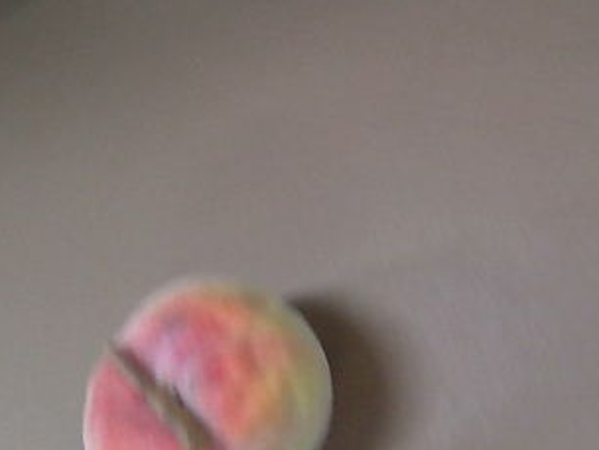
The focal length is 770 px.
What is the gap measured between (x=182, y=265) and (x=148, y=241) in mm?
21

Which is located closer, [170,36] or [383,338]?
[383,338]

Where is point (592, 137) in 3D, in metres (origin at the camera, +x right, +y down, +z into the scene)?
(0.098, -0.030, 0.247)

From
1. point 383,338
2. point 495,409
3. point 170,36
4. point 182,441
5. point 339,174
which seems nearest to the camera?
point 182,441

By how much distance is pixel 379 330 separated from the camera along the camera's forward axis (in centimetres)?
27.0

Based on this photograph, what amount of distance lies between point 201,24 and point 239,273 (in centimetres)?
11.2

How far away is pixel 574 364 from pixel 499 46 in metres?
0.12

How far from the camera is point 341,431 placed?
26.8cm

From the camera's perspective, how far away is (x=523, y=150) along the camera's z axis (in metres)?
0.26

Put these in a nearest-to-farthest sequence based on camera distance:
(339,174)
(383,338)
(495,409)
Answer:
1. (495,409)
2. (383,338)
3. (339,174)

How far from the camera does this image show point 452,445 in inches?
9.79

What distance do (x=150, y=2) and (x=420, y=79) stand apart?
0.458 feet

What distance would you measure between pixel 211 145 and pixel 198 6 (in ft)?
0.21

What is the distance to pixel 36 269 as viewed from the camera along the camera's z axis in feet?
1.17

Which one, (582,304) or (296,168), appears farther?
(296,168)

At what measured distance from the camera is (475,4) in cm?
27.8

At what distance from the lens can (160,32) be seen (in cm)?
34.8

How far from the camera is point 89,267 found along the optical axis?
34.1cm

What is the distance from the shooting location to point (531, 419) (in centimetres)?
23.9

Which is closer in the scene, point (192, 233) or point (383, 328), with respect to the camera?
point (383, 328)

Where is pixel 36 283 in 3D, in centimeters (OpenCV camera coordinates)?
(-11.5, 2.6, 35.4)

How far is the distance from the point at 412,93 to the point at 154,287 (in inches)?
5.18

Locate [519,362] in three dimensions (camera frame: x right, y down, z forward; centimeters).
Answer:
(7.3, 4.5, 24.4)
